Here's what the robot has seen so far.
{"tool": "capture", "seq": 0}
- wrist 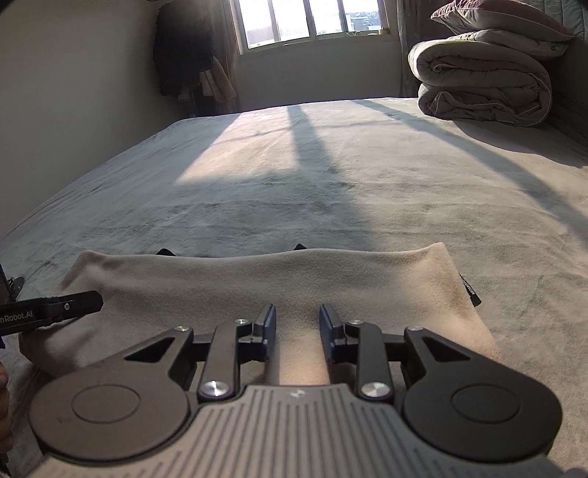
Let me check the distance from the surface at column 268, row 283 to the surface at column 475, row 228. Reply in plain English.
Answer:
That's roughly 0.22 m.
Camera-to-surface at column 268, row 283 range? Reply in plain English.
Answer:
Looks like 0.20 m.
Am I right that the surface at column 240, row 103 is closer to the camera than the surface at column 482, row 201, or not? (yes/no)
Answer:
no
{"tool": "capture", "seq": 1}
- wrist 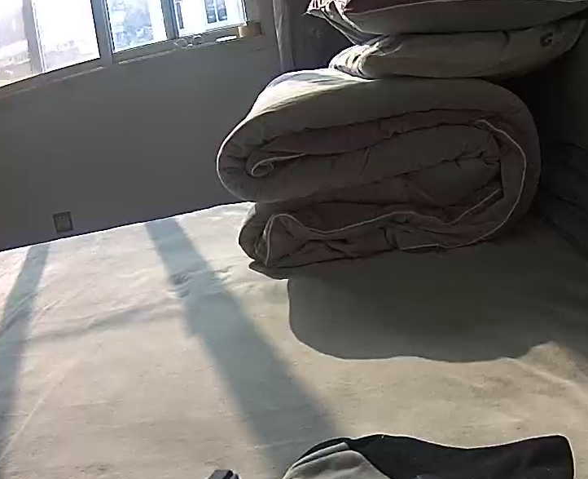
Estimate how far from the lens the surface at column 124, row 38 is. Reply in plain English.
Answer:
Approximately 2.54 m.
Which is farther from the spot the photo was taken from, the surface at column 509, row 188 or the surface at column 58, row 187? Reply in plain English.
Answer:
The surface at column 58, row 187 is further away.
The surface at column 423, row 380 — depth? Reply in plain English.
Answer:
Approximately 0.56 m.
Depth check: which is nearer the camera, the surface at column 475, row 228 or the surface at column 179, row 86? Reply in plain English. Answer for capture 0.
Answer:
The surface at column 475, row 228 sits closer.
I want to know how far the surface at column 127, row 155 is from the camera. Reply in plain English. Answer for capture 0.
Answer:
About 1.08 m from the camera.
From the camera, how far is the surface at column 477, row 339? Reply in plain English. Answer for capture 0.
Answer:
It's 0.11 m away.
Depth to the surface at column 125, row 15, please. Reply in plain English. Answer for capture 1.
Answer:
Around 2.52 m.
